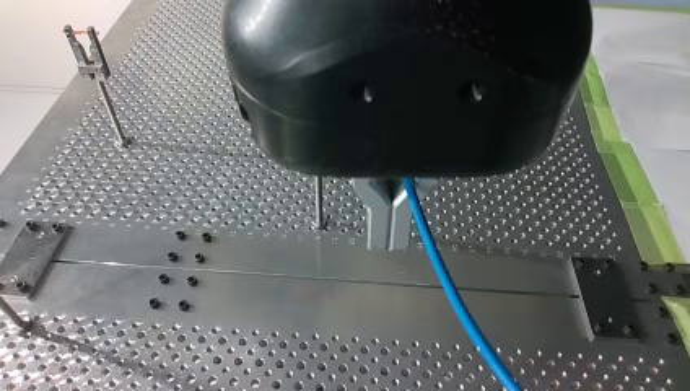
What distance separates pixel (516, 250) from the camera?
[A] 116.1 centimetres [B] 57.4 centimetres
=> [B]
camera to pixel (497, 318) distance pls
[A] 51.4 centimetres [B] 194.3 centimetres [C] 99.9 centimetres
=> [A]
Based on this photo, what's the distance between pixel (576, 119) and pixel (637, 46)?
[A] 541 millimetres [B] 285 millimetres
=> [B]
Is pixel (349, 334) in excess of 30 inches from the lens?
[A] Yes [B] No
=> [B]
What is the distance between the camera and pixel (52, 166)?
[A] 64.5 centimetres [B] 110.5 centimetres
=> [A]
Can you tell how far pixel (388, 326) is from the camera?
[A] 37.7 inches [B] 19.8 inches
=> [B]
